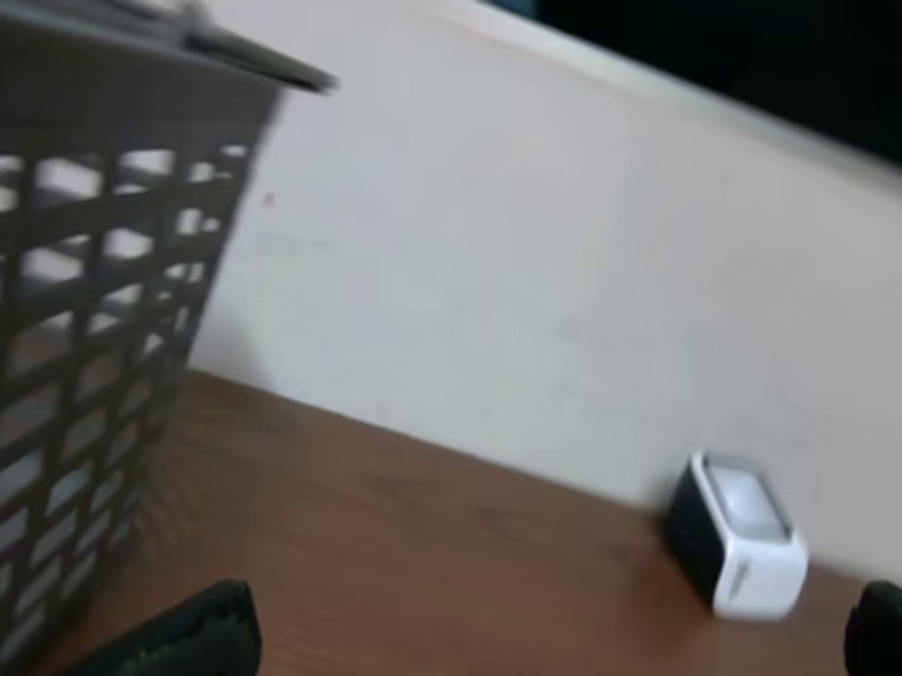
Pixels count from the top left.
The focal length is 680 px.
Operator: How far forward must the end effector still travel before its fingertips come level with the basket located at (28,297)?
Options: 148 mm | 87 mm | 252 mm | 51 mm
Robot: 87 mm
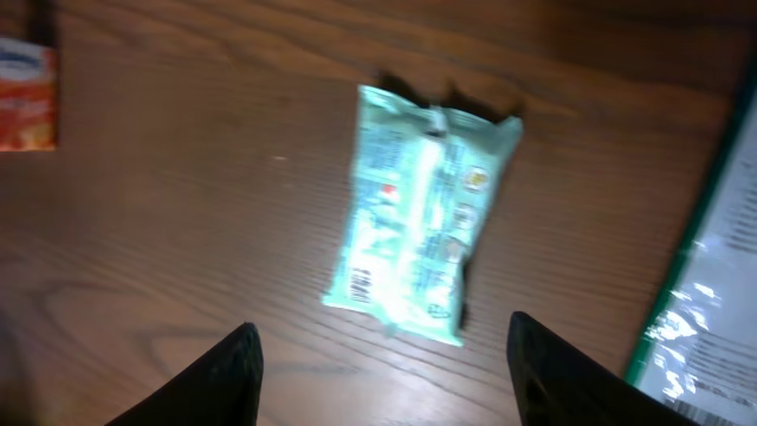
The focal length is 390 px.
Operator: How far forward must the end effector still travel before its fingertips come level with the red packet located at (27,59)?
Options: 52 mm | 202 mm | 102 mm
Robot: 202 mm
